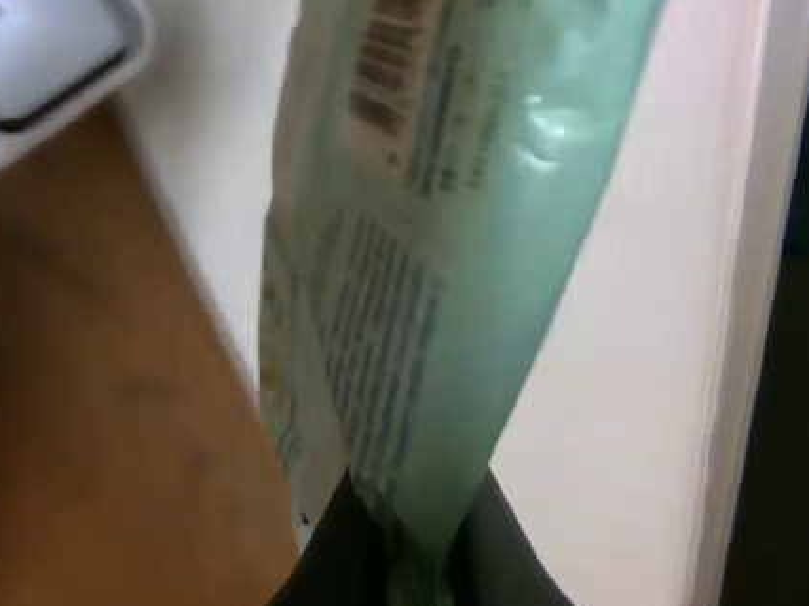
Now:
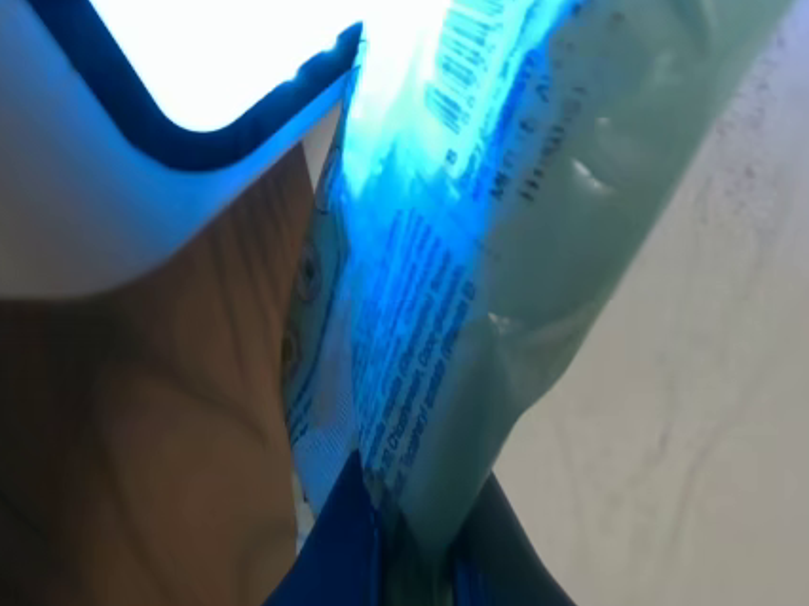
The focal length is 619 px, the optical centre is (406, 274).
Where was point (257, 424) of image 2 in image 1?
[111, 312]
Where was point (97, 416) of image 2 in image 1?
out of view
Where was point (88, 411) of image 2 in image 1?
out of view
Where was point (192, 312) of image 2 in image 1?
[54, 234]
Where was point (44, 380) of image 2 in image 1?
out of view
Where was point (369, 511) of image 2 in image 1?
on the gripper
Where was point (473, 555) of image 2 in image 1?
on the gripper
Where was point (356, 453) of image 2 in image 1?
on the gripper
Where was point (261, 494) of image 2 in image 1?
[121, 360]
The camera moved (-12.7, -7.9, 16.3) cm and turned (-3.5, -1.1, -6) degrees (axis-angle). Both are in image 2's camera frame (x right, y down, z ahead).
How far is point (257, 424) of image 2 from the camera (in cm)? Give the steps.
In image 1: (111, 312)
Lens distortion: small
Corrected for the turn = (111, 312) rotated by (3.5, 1.1, 6) degrees = (125, 244)
Disparity in y = 244 - 424 = -180 px
Pixels from centre = 244 - 274 = -30 px
Depth = (focal length × move down - pixels from centre × move ahead) / disparity = (619 × (-7.9) - (-30) × 16.3) / (-180) = (-4890.1 - (-489)) / (-180) = -4401.1 / (-180) = 24.5 cm
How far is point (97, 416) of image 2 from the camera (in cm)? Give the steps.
In image 1: out of view, so can't triangulate
Depth by eye ≈ 17.3 cm
